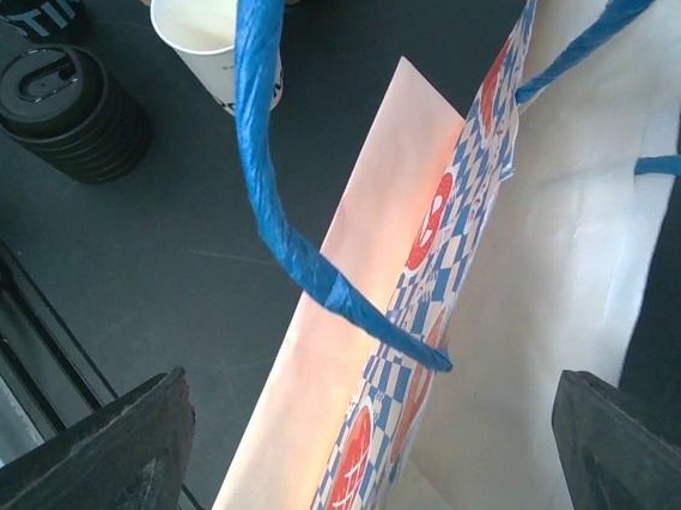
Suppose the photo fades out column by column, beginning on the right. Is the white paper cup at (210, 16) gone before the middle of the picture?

no

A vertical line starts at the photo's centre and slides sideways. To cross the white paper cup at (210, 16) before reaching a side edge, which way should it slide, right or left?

left

